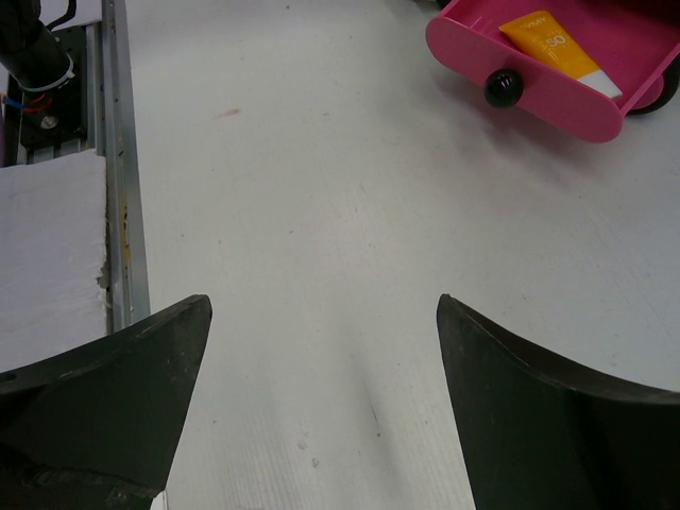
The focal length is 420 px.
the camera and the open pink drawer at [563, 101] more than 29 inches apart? nope
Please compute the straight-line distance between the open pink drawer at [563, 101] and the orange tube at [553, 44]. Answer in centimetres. Best guess: 6.2 centimetres.
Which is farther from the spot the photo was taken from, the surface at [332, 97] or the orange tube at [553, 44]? The farther one is the surface at [332, 97].
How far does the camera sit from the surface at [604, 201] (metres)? 0.362 metres, roughly.
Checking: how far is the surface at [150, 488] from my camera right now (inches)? It's 4.1 inches away.
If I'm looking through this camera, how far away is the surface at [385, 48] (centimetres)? Somewhere near 47.7 centimetres.
